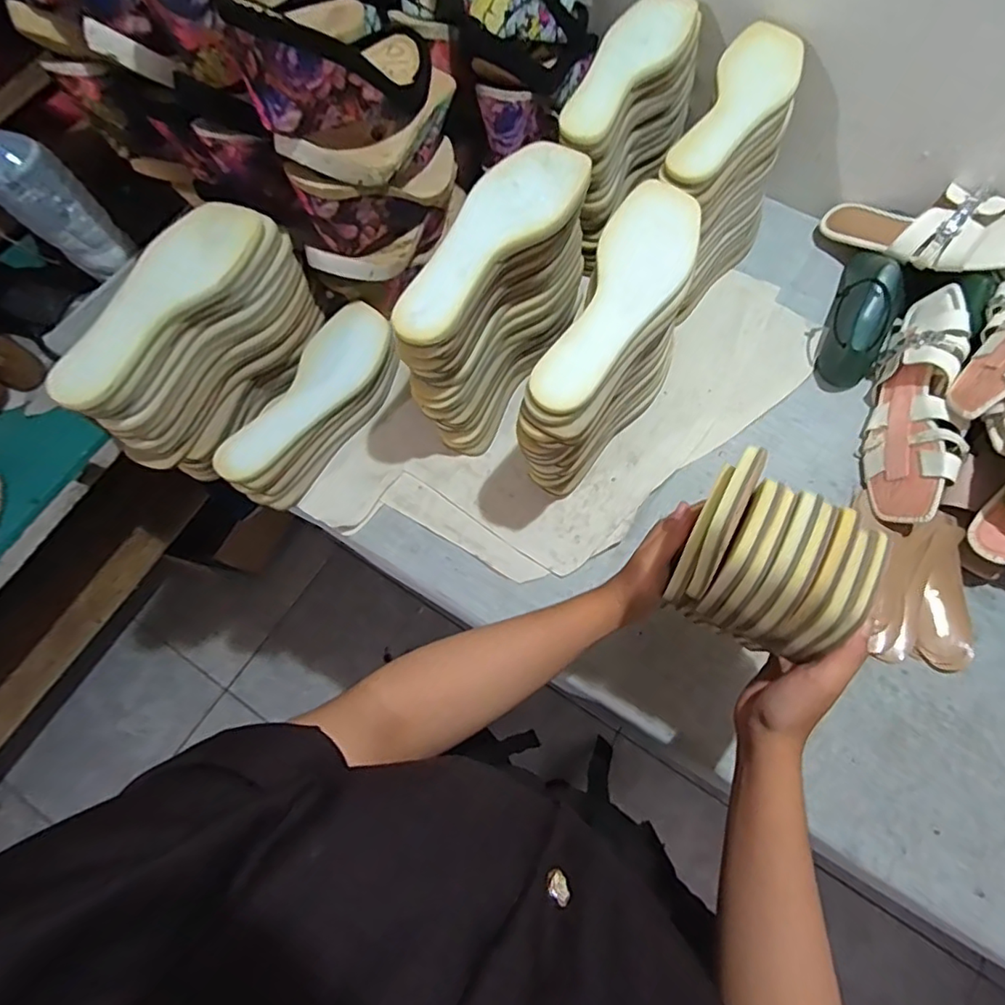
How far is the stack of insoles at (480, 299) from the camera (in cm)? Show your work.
Edges: (587, 156), (419, 408)
Real size ≈ 31.8 cm
Size in pixels = √((587 - 419)² + (408 - 156)²) = 303 px
Focal length ≈ 570 px
Distance = focal length · real size / size in pixels = 570 · 31.8 / 303 = 59.8 cm
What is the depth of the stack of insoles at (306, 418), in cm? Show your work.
Edges: (388, 320), (243, 494)
Real size ≈ 25.6 cm
Size in pixels = √((388 - 243)² + (494 - 320)²) = 226 px
Distance = focal length · real size / size in pixels = 570 · 25.6 / 226 = 64.6 cm
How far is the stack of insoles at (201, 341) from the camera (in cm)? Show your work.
Edges: (283, 231), (119, 445)
Real size ≈ 27.6 cm
Size in pixels = √((283 - 119)² + (445 - 231)²) = 270 px
Distance = focal length · real size / size in pixels = 570 · 27.6 / 270 = 58.3 cm
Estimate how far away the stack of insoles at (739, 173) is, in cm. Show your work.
Edges: (766, 23), (678, 325)
Real size ≈ 36.8 cm
Size in pixels = √((766 - 678)² + (325 - 23)²) = 315 px
Distance = focal length · real size / size in pixels = 570 · 36.8 / 315 = 66.6 cm
